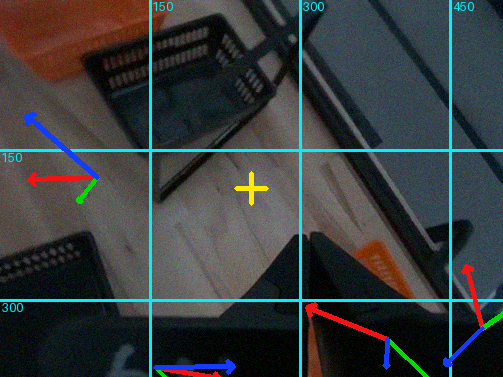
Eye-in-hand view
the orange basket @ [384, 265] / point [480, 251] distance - 1.46 meters
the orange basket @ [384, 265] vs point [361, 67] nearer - the orange basket @ [384, 265]
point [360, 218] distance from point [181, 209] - 0.23 meters
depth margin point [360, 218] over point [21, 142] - 0.07 meters
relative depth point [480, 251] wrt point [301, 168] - 1.05 meters
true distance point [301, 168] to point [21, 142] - 0.32 meters
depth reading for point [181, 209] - 0.40 meters
